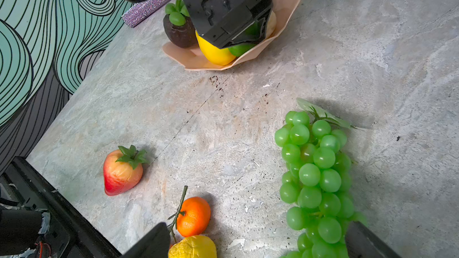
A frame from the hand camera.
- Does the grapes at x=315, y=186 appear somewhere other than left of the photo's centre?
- Yes.
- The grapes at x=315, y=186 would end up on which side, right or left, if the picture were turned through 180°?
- Left.
